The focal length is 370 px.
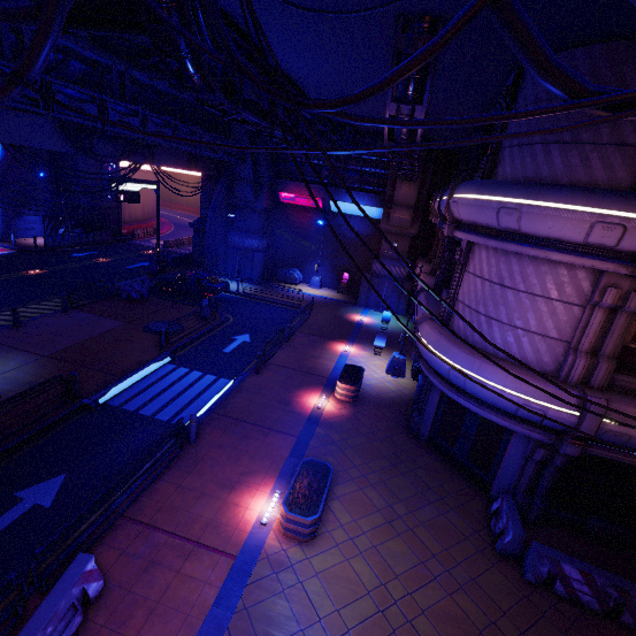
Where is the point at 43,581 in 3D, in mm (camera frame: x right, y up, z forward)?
(-5492, -5268, 7208)

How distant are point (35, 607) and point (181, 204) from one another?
8313cm

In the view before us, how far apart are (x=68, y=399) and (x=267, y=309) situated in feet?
49.2

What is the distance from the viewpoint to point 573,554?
10.1 meters

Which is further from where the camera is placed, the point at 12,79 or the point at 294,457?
the point at 294,457

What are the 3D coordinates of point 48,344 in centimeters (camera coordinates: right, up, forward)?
(-1244, -124, 1701)

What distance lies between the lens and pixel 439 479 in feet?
40.3

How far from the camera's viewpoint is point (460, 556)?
9585 mm

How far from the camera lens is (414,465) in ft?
41.9

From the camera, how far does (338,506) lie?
10.6 meters

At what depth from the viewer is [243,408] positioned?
47.5 ft

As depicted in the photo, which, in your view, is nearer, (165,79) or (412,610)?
(412,610)

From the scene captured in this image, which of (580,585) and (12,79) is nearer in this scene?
(12,79)

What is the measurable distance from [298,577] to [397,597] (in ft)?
7.63

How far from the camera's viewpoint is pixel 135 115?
17.5 meters

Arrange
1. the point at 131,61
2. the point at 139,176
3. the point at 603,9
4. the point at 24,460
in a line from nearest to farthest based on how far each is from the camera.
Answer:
1. the point at 603,9
2. the point at 24,460
3. the point at 131,61
4. the point at 139,176

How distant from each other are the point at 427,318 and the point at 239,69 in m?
11.1

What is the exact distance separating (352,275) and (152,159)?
59.5ft

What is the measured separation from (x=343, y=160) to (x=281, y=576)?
21639 millimetres

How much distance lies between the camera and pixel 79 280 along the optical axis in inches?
1063

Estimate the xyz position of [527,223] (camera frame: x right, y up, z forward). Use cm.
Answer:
(513, 230, 907)

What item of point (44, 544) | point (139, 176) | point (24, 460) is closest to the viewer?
point (44, 544)

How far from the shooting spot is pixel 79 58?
17011 millimetres
